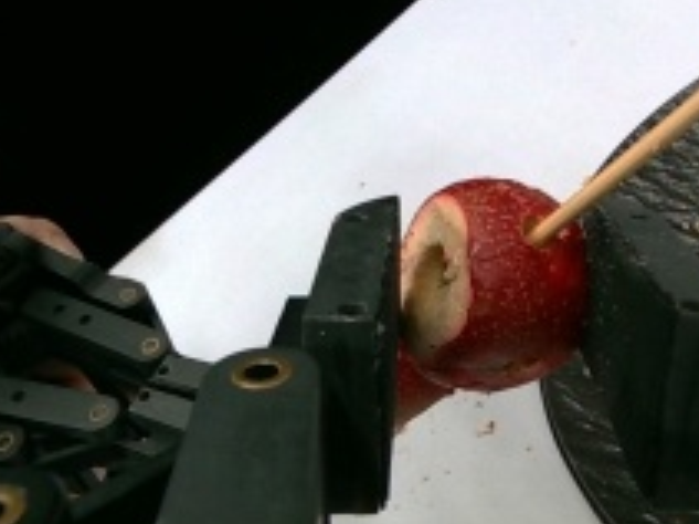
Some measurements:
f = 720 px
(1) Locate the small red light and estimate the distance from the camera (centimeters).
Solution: Not in view
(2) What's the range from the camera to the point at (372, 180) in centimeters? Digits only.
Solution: 40.1
